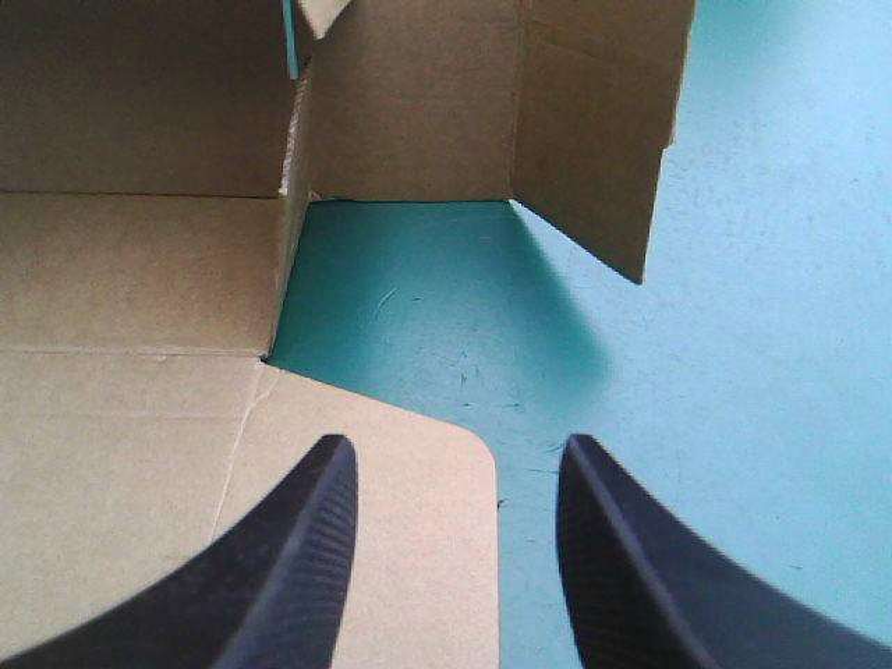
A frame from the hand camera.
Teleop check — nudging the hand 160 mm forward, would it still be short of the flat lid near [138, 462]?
Nope

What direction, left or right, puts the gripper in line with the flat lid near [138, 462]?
Left

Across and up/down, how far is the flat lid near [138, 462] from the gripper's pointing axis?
Left 116 mm; down 75 mm

